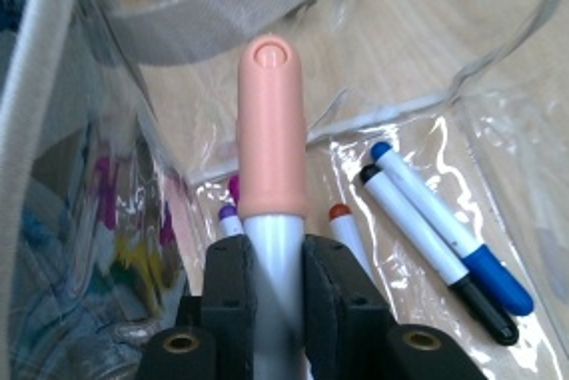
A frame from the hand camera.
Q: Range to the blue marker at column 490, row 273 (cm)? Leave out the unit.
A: 25.3
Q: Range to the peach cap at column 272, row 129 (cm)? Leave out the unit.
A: 11.1
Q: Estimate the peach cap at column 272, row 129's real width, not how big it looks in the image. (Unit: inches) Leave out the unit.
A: 0.7
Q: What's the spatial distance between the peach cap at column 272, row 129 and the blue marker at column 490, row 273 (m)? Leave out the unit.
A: 0.205
